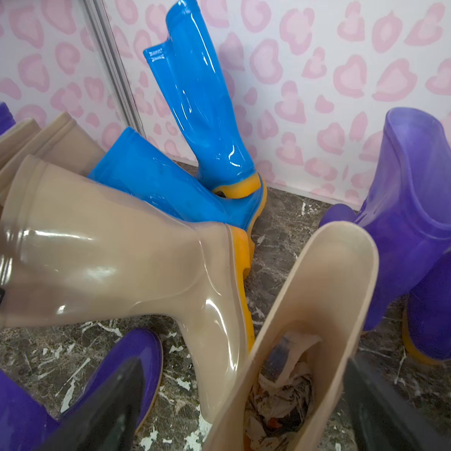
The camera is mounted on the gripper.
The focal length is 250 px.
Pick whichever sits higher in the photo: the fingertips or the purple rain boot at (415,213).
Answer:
The purple rain boot at (415,213).
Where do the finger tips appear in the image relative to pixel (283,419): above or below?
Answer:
Above.
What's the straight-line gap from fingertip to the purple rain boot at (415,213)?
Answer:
Approximately 169 mm.
